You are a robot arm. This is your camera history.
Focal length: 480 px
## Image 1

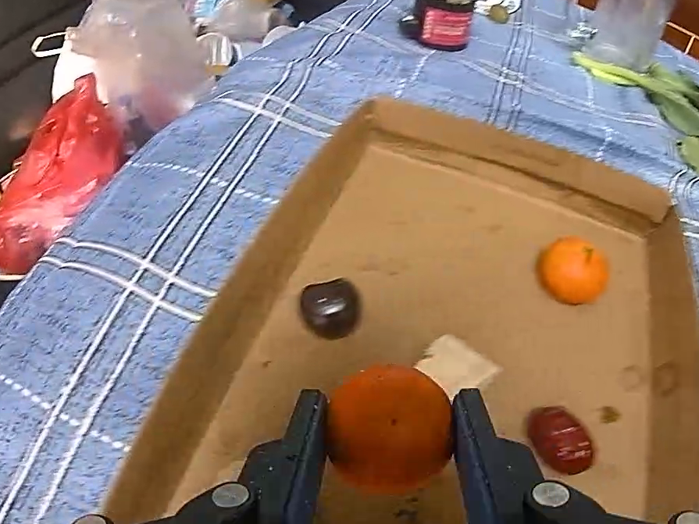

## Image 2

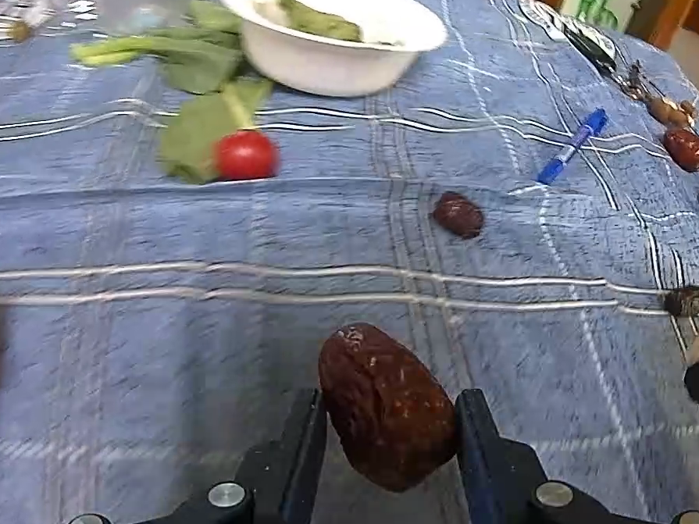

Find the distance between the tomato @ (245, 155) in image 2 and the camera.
22.6cm.
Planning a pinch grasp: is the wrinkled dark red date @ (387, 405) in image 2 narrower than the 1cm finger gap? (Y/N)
N.
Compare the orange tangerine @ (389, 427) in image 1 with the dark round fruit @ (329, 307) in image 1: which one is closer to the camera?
The orange tangerine.
